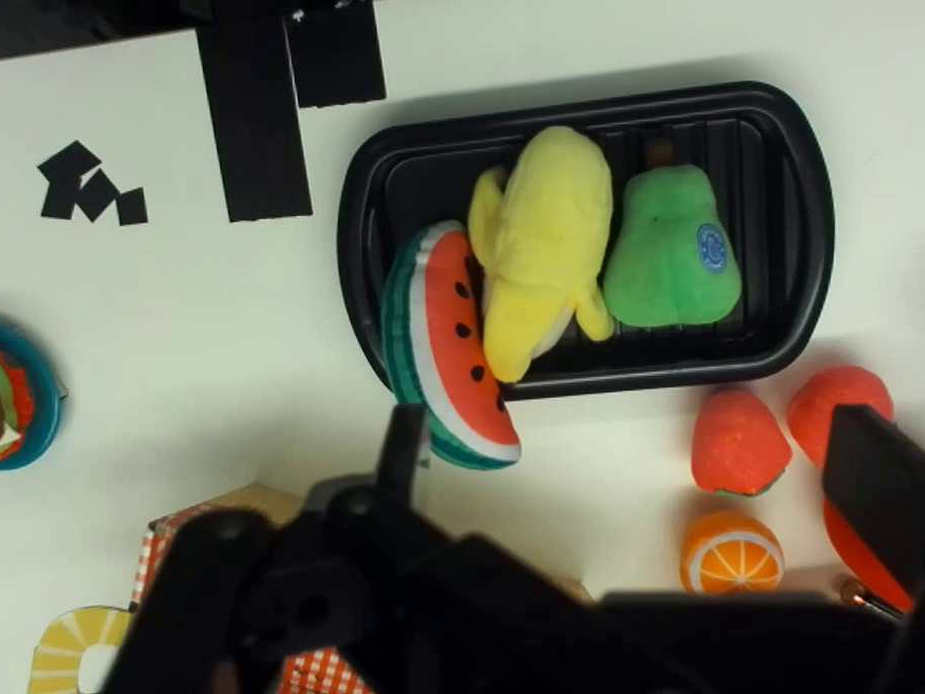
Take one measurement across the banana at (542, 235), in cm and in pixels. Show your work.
Real span ≈ 10.5 cm
Opposite edges: (534, 136), (552, 344)
Apparent span = √((552 − 534)² + (344 − 136)²) = 209 px
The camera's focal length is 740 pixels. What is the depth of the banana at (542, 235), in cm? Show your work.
Distance from the camera = focal length × real span ÷ apparent span = 740 × 10.5 ÷ 209 = 37.2 cm
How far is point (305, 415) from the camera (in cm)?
45.7
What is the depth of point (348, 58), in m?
0.406
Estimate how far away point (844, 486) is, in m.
0.148
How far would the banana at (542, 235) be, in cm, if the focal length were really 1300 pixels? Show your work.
Distance from the camera = focal length × real span ÷ apparent span = 1300 × 10.5 ÷ 209 = 65.3 cm
